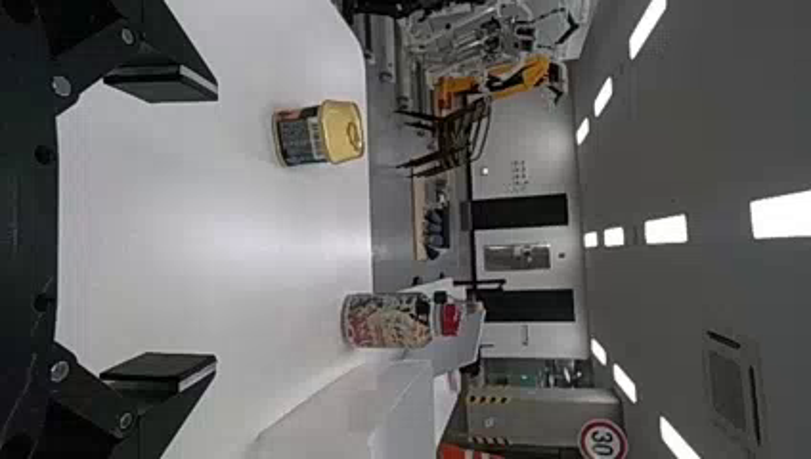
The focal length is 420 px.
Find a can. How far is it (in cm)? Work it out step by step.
Position in the image: (316, 131)
Opposite edges: (315, 105), (321, 162)
Span in the image = sqrt((321 - 315)^2 + (162 - 105)^2) = 57 px
True span: about 4.9 cm
Distance = focal length * true span / span in the image = 420 * 4.9 / 57 = 36.1 cm
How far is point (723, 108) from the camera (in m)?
3.474
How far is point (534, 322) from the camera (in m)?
9.593
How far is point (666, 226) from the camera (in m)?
4.778
